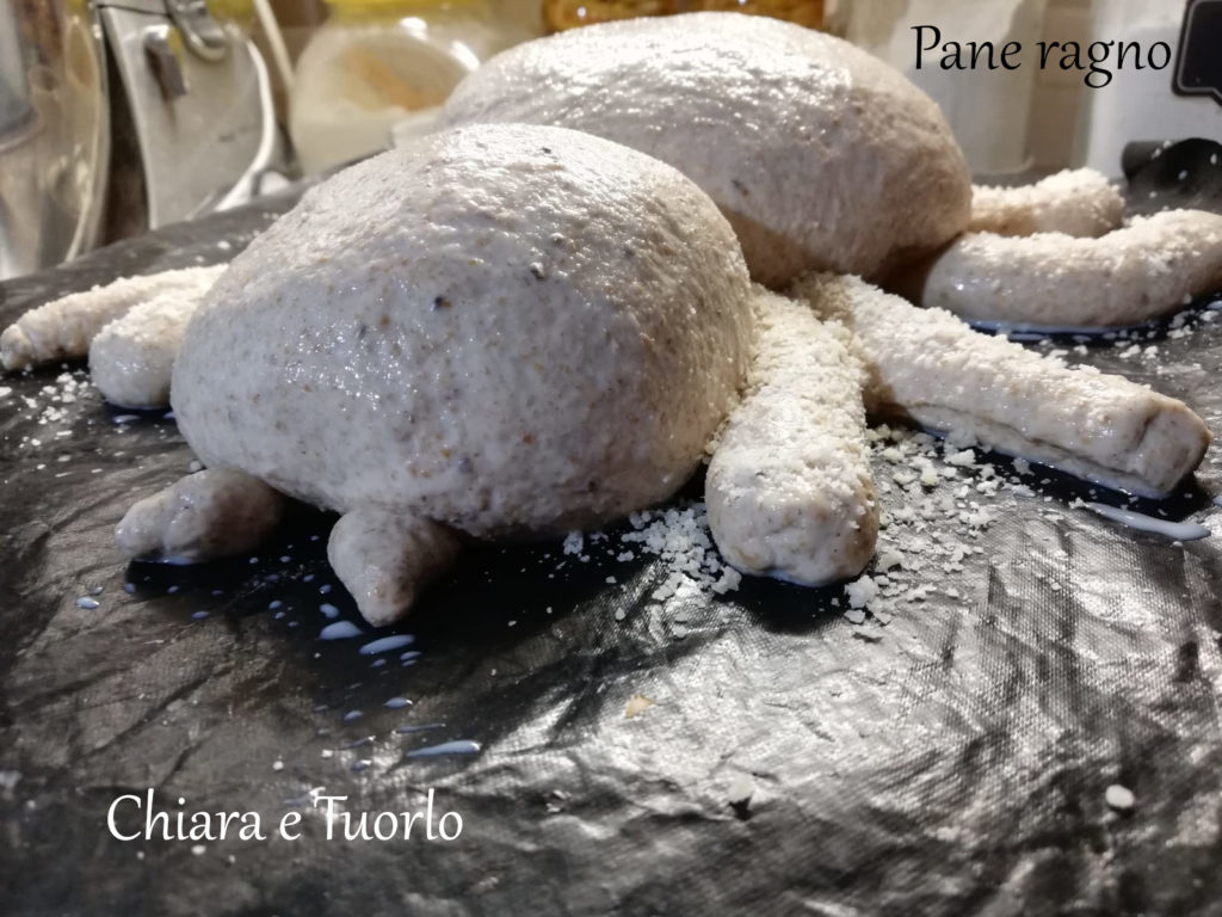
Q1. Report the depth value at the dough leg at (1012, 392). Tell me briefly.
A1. I'd say 301 millimeters.

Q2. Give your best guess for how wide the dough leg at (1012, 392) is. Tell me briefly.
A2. Probably around 21 millimeters.

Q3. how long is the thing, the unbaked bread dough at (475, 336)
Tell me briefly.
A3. It's 106 millimeters long.

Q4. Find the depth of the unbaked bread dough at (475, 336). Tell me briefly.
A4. Around 268 millimeters.

